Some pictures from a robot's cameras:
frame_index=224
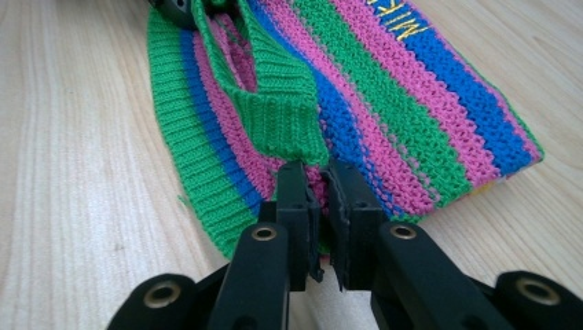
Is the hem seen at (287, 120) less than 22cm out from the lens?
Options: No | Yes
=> Yes
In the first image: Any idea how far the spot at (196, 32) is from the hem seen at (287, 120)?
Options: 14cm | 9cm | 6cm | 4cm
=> 9cm
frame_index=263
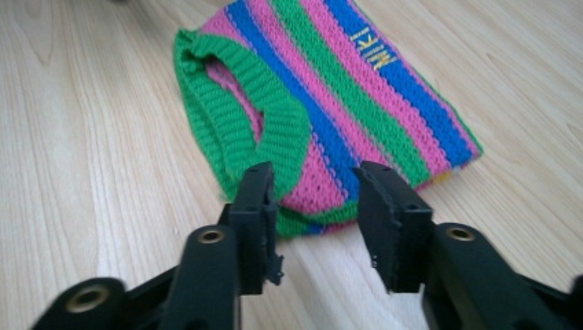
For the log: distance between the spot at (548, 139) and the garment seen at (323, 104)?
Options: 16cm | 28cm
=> 16cm
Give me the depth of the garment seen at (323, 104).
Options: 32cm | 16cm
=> 16cm
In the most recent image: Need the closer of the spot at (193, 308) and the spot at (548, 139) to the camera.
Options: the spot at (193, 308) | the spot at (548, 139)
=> the spot at (193, 308)
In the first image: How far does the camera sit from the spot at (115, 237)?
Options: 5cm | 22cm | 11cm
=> 11cm
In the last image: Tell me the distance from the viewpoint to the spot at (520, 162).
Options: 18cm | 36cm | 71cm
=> 18cm
